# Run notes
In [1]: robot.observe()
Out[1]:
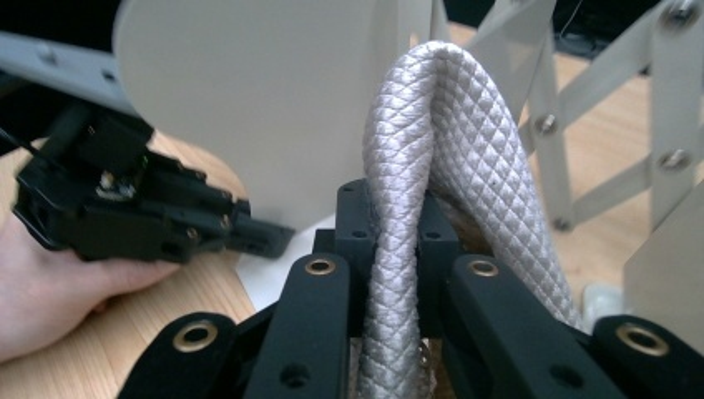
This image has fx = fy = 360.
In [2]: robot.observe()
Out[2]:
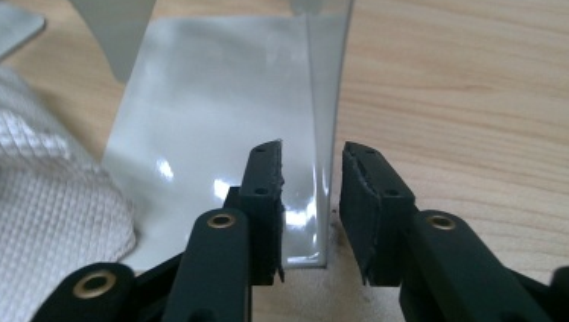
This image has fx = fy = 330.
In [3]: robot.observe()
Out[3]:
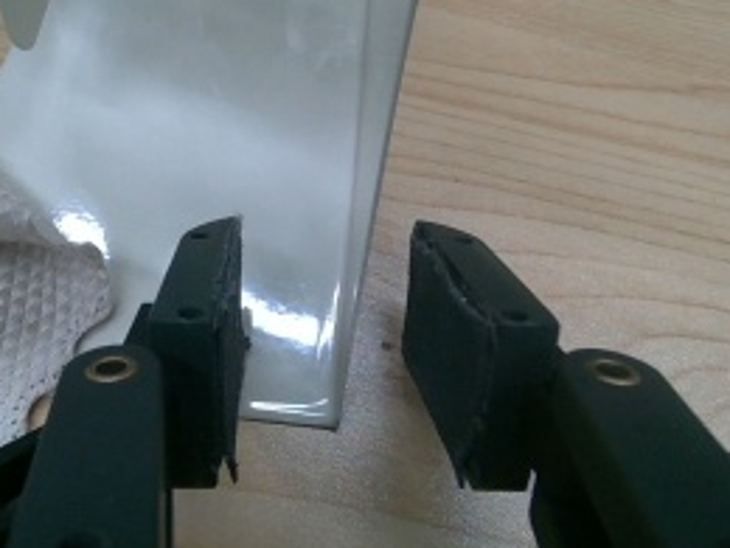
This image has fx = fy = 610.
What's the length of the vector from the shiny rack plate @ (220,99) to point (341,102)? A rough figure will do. Just about 28 mm.
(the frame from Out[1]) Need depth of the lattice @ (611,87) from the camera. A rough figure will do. Depth: 132 mm.
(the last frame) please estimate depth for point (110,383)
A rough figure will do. Roughly 60 mm.
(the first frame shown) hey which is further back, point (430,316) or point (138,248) Point (138,248) is the more distant one.
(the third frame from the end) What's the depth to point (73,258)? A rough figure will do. About 190 mm from the camera.
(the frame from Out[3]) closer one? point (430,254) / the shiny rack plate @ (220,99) The nearer one is point (430,254).
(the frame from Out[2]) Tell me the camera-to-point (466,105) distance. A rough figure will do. Looks like 141 mm.
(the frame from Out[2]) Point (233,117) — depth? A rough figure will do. It's roughly 139 mm from the lens.
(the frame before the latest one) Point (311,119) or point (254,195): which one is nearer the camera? The closer one is point (254,195).
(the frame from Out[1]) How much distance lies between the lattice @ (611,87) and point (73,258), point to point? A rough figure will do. Approximately 261 mm.
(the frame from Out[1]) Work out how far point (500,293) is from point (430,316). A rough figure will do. Estimated: 22 mm.
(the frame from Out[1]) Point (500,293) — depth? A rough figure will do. 64 mm or so.
